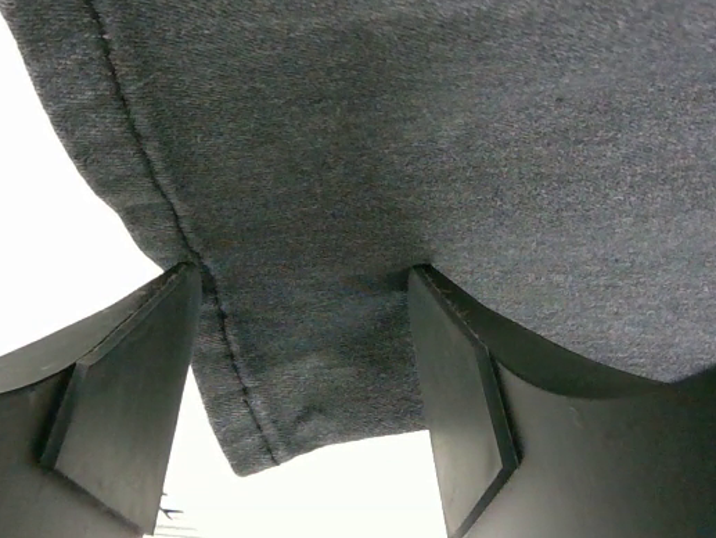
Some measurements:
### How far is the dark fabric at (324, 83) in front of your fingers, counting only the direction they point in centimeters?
1.3

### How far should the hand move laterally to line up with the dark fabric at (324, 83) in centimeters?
right 0.6

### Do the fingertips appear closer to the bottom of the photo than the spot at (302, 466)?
no

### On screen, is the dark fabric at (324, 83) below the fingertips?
no

